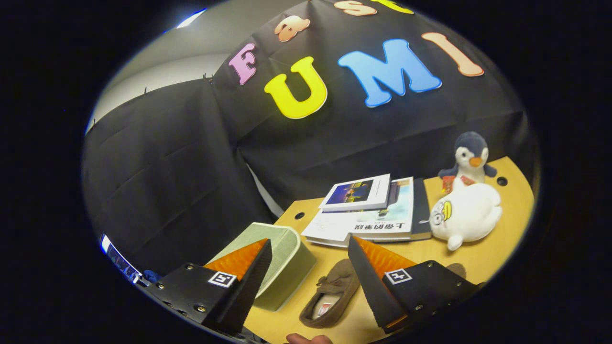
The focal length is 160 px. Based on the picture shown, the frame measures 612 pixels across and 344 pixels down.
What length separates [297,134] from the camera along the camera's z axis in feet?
2.511

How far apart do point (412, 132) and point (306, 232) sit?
0.574 m

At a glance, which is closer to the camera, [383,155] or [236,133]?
[383,155]

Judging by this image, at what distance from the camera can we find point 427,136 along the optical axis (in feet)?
1.523

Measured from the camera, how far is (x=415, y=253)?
26.5cm

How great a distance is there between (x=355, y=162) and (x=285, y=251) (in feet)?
1.717

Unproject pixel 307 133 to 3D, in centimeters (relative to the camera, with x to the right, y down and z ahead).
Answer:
(-1.8, -25.2, 73.4)

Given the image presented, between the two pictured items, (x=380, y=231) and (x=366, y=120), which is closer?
(x=380, y=231)

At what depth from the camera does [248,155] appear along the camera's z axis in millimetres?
1017

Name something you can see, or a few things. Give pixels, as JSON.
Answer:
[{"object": "wooden desk", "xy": [483, 258]}, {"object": "brown slipper-style shoe", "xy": [329, 298]}, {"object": "pale green storage box", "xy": [282, 262]}, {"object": "white plush toy", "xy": [465, 215]}, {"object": "plush penguin", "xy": [471, 157]}]

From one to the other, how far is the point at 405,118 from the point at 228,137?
1113mm

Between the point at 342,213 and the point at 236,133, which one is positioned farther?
the point at 236,133

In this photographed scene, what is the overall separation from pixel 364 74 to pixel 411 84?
0.191m

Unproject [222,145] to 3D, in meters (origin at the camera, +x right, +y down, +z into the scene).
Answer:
(-0.635, -0.269, 0.973)

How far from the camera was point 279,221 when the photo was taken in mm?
765

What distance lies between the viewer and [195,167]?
2.652 feet

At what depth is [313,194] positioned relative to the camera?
3.012 feet

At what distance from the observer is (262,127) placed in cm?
85.1
